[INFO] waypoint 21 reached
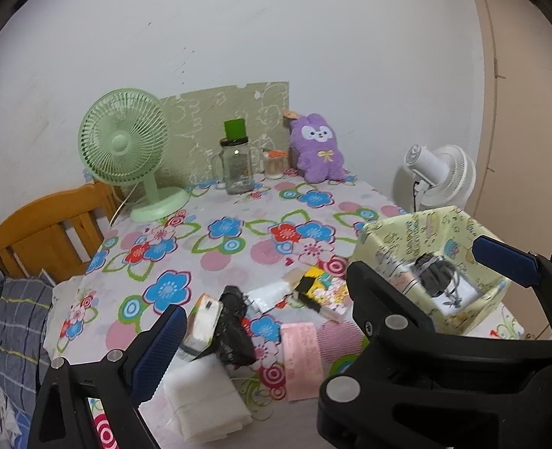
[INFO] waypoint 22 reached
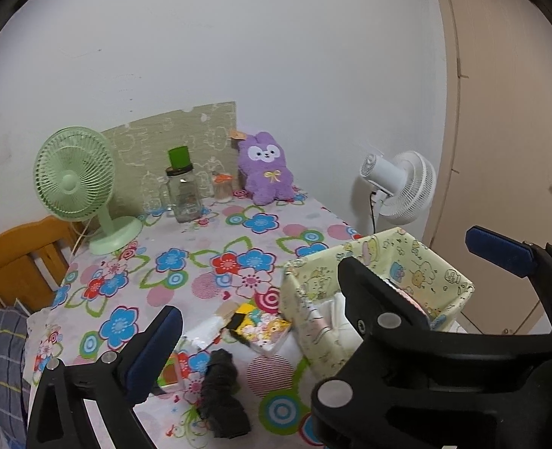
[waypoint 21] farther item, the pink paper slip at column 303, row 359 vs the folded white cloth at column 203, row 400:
the pink paper slip
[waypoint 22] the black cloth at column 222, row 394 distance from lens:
181mm
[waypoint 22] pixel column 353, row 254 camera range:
291mm
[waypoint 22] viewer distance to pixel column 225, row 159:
678mm
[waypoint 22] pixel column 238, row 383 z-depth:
224mm
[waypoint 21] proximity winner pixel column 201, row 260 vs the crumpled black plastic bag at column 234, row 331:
the crumpled black plastic bag at column 234, row 331
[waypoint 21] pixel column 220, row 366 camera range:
202mm
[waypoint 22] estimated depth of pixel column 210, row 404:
162mm
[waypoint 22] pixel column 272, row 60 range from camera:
580mm
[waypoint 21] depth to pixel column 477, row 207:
925mm
